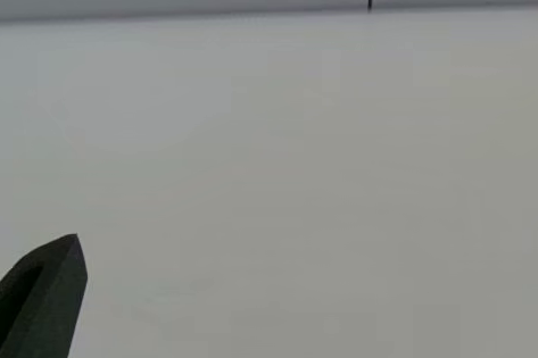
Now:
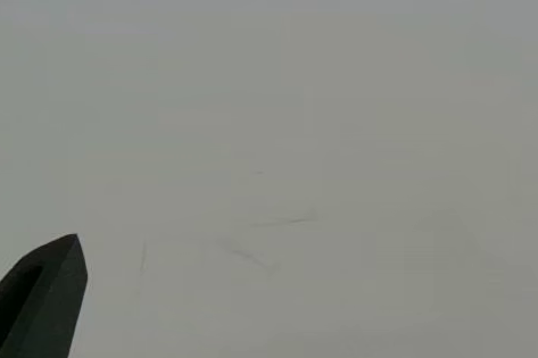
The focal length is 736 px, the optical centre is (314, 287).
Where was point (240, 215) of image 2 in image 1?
[147, 278]
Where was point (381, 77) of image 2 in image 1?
[275, 133]
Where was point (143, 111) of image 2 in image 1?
[50, 169]
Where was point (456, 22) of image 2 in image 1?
[344, 74]
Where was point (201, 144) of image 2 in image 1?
[108, 205]
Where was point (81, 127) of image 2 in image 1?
out of view
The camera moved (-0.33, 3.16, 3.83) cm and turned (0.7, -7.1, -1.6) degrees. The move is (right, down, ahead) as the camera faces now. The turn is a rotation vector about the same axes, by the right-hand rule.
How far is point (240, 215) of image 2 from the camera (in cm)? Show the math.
In image 1: (147, 278)
Lens distortion: small
With the camera's turn undone = (147, 278) rotated by (-0.7, 7.1, 1.6) degrees = (241, 284)
Shift in y = 284 − 215 = 69 px
Pixels from centre = 284 − 287 = -3 px
Depth = (focal length × move down − pixels from centre × move ahead) / shift = (736 × 3.16 − (-3) × 3.83) / 69 = (2325.76 − (-11.49)) / 69 = 2337.25 / 69 = 33.9 cm
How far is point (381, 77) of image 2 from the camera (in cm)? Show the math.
In image 1: (275, 133)
Lens distortion: small
With the camera's turn undone = (275, 133) rotated by (-0.7, 7.1, 1.6) degrees = (370, 142)
Shift in y = 142 − 77 = 65 px
Pixels from centre = 142 − 287 = -145 px
Depth = (focal length × move down − pixels from centre × move ahead) / shift = (736 × 3.16 − (-145) × 3.83) / 65 = (2325.76 − (-555.35)) / 65 = 2881.11 / 65 = 44.3 cm
